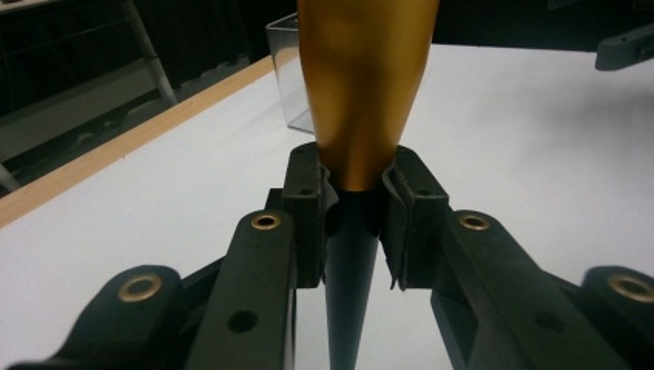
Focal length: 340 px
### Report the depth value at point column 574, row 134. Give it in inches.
Point column 574, row 134 sits about 12 inches away.

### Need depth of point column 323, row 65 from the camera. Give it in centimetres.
7 centimetres.

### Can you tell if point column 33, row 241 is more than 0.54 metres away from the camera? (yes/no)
No

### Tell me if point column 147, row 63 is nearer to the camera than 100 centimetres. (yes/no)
No

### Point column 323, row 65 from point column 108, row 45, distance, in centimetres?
Straight line: 183 centimetres.

